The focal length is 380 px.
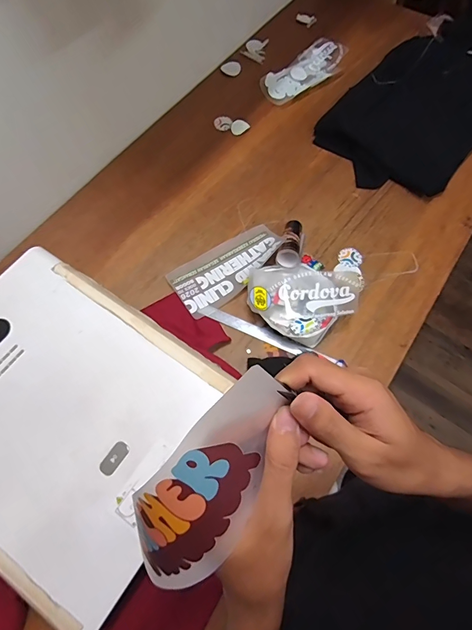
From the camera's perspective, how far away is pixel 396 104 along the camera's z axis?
1092 millimetres

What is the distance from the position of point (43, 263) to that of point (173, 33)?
0.868 metres

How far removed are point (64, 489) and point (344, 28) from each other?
1.554 meters

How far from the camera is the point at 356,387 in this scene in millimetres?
230

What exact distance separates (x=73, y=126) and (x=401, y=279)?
898 millimetres

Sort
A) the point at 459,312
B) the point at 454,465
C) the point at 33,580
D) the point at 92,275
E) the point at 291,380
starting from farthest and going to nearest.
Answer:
1. the point at 459,312
2. the point at 92,275
3. the point at 33,580
4. the point at 454,465
5. the point at 291,380

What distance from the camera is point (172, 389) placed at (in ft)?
1.989

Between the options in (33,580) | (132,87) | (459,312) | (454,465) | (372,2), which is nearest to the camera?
(454,465)

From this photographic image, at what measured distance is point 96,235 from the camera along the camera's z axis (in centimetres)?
95.2

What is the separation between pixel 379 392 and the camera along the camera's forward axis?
0.232 meters

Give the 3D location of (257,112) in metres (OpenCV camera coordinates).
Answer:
(0.065, -0.598, 1.108)

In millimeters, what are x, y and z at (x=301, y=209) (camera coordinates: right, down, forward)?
(168, -272, 965)

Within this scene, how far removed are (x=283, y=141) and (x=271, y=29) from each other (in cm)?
58.5

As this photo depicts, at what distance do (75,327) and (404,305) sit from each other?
0.682 meters

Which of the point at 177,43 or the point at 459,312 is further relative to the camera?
the point at 459,312

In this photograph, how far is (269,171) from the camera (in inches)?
39.21

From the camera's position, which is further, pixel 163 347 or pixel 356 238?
pixel 356 238

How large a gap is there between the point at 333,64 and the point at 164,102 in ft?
1.823

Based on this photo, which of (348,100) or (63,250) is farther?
(348,100)

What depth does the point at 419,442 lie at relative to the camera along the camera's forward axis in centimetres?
23.7

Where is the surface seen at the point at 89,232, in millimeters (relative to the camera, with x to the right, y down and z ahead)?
(-373, -210, 955)

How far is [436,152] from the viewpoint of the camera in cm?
100.1

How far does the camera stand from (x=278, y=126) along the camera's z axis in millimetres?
1075
